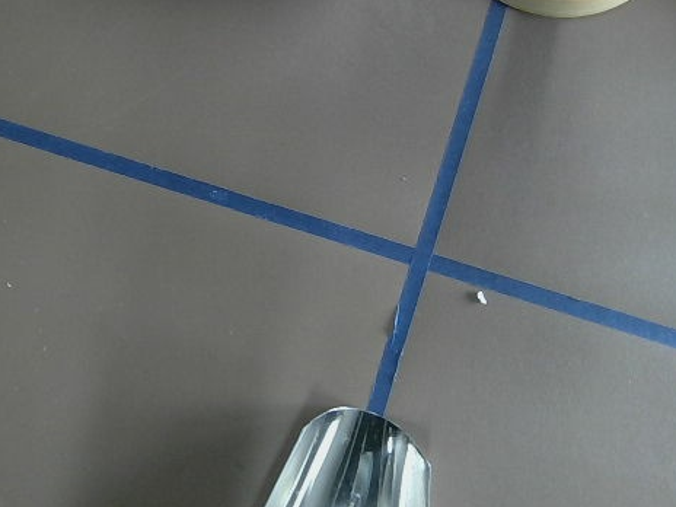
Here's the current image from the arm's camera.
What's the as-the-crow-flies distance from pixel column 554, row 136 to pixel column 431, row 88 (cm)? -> ~8 centimeters
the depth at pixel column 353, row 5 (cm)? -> ~39 centimeters
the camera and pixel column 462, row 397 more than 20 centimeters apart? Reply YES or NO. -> YES
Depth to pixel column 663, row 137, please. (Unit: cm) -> ~39 centimeters
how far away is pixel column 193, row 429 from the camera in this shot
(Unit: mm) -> ~372 millimeters
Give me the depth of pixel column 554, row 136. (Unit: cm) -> ~39 centimeters
